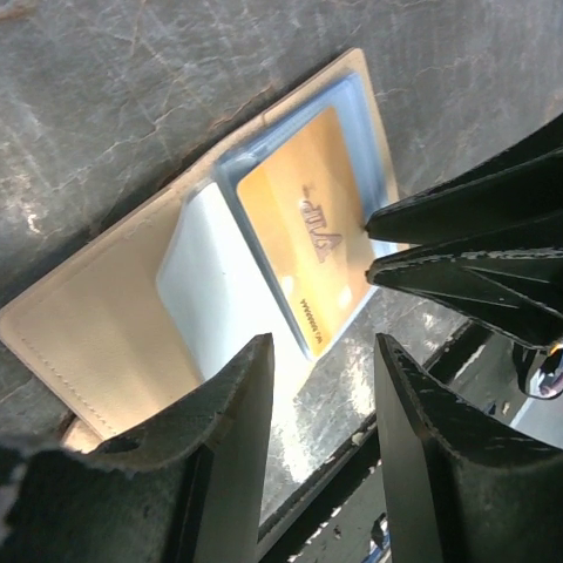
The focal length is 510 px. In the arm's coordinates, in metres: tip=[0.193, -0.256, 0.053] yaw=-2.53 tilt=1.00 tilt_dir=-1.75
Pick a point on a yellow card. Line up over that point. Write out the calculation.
Yellow card: pixel (299, 198)
Spot straight below the gripper: (236, 317)
Gap right in the image ≈ 0.026 m
Gap up in the image ≈ 0.039 m
Image right, in the arm's axes = (cos(yaw), sin(yaw)) = (cos(-2.53), sin(-2.53)) = (-0.819, -0.574)
Image up, in the arm's axes = (-sin(yaw), cos(yaw)) = (0.574, -0.819)
Move = gap right × image right + gap up × image up = 0.026 × (-0.819, -0.574) + 0.039 × (0.574, -0.819) = (0.001, -0.047) m
Goal = tip + move = (0.193, -0.256) + (0.001, -0.047) = (0.194, -0.303) m
Distance to move = √(0.001² + (-0.047)²) = 0.047 m
Already lined up (within 0.02 m)? 0.047 ≥ 0.02, so no
